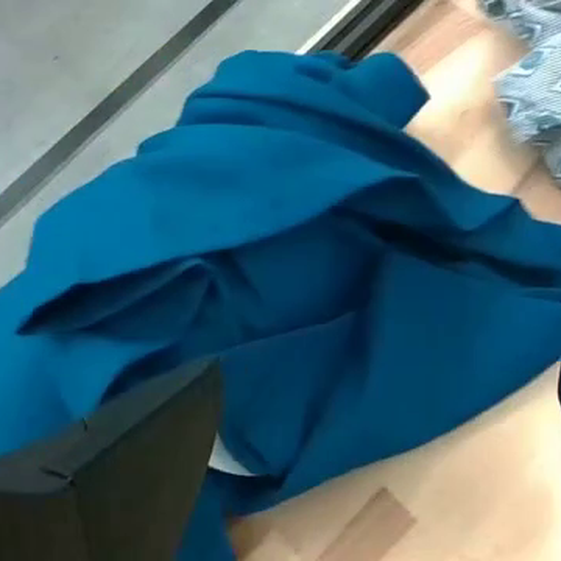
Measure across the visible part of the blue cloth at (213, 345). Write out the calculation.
Real size: about 18.0 cm
Edge pixels: (80, 188), (326, 479)
Apparent size = sqrt((326 - 80)^2 + (479 - 188)^2) = 381 px
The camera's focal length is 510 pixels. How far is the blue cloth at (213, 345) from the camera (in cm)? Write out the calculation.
Distance = focal length * real size / apparent size = 510 * 18.0 / 381 = 24.1 cm
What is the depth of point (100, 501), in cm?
6.3
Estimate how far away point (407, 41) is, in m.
0.331
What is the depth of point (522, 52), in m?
0.311
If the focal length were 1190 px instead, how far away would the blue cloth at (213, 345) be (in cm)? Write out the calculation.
Distance = focal length * real size / apparent size = 1190 * 18.0 / 381 = 56.2 cm
